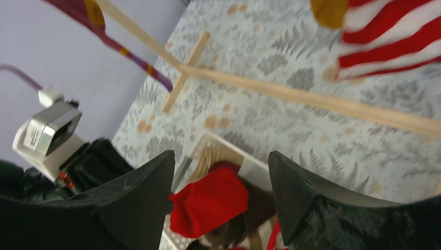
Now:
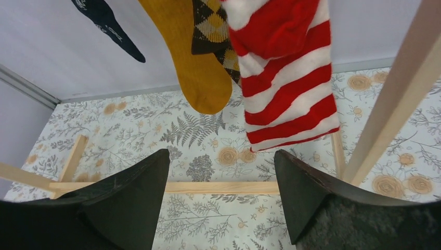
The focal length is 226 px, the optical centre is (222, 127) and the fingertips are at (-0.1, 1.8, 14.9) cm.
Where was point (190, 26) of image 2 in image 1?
out of view
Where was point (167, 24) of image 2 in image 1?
out of view
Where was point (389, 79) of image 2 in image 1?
out of view
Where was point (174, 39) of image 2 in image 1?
out of view
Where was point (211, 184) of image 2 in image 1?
[308, 95]
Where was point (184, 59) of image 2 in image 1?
out of view
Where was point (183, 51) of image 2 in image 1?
out of view
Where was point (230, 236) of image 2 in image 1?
[310, 143]
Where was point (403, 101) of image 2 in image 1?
out of view
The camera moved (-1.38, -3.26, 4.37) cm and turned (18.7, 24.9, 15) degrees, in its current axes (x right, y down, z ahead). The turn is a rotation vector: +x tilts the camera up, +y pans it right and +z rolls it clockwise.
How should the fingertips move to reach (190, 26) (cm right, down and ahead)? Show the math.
Same point in image 1: out of view, so can't triangulate
Estimated depth ≈ 22.8 cm
Right of the camera = (x − centre x) × depth / focal length = (190 − 222) × 22.8 / 226 = -3.2 cm
Down from the camera = (y − centre y) × depth / focal length = (26 − 127) × 22.8 / 226 = -10.2 cm
From the fingertips = (right, down, depth) − fingertips = (-3.2, -10.2, 22.8) − (-0.1, 1.8, 14.9) = (-3.1, -12.0, 7.9) cm
Would closing now pinch that exact spot? no
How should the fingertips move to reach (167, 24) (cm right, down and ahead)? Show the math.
Same point in image 1: out of view, so can't triangulate
Estimated depth ≈ 21.6 cm
Right of the camera = (x − centre x) × depth / focal length = (167 − 222) × 21.6 / 226 = -5.3 cm
Down from the camera = (y − centre y) × depth / focal length = (24 − 127) × 21.6 / 226 = -9.8 cm
From the fingertips = (right, down, depth) − fingertips = (-5.3, -9.8, 21.6) − (-0.1, 1.8, 14.9) = (-5.2, -11.6, 6.7) cm
Would closing now pinch that exact spot? no
